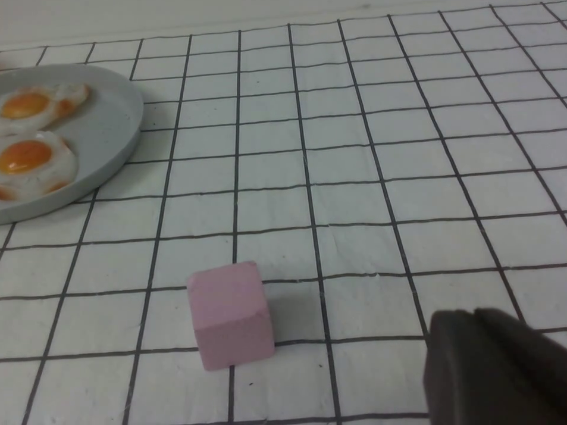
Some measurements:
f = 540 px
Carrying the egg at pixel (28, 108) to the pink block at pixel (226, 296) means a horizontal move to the right in the frame.
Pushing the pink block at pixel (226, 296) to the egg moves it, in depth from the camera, farther
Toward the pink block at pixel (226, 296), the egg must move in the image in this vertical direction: down.
